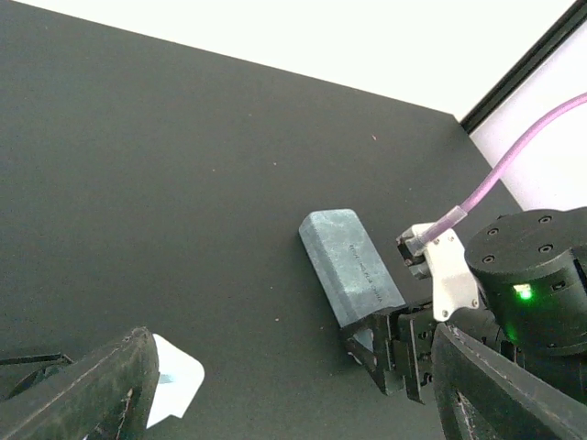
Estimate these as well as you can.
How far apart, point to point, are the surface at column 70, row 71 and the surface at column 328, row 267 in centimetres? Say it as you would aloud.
Thirty-seven centimetres
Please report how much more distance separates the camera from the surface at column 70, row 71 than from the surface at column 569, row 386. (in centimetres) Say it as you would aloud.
Twenty-two centimetres
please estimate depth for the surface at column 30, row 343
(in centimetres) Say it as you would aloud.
Twenty-four centimetres
